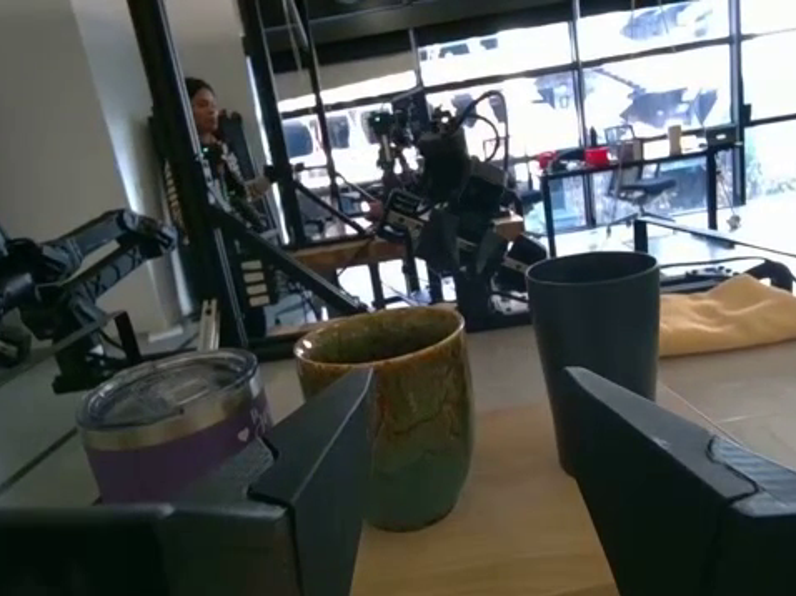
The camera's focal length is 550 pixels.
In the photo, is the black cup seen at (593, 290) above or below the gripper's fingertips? above
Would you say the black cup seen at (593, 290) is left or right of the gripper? right
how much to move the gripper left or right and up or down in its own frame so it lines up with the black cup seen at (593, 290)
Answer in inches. 3.0 inches to the right and 1.6 inches down
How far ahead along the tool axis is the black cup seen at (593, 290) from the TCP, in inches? ~6.9 inches
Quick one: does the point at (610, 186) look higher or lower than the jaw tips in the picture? higher
